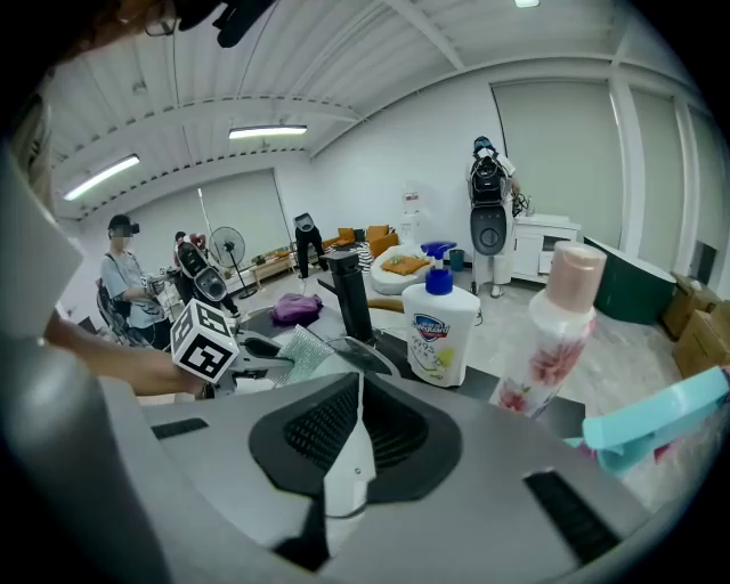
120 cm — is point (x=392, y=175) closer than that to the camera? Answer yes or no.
no
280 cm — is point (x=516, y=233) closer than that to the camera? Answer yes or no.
yes
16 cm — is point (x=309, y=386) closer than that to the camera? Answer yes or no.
yes
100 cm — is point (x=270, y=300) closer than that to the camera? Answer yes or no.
no
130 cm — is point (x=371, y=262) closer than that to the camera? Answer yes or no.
no
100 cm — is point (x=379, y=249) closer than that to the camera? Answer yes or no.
no
